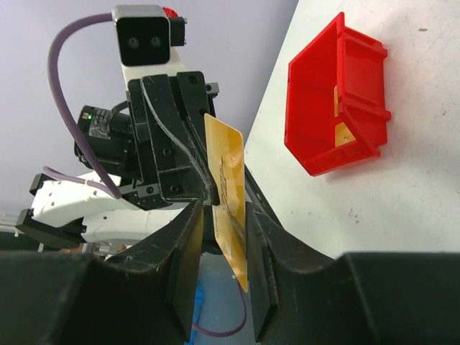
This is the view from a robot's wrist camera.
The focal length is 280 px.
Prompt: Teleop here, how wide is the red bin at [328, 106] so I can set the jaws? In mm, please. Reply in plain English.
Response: To fit around the red bin at [328, 106], the fingers should spread 133 millimetres.

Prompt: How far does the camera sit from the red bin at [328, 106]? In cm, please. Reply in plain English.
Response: The red bin at [328, 106] appears at a camera distance of 44.2 centimetres.

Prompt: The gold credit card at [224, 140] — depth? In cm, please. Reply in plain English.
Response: The gold credit card at [224, 140] sits 13.4 centimetres from the camera.

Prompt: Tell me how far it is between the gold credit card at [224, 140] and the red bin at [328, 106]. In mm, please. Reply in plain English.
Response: A string stretched from the gold credit card at [224, 140] to the red bin at [328, 106] would measure 357 millimetres.

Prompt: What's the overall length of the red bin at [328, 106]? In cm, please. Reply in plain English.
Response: The maximum extent of the red bin at [328, 106] is roughly 19.1 centimetres.

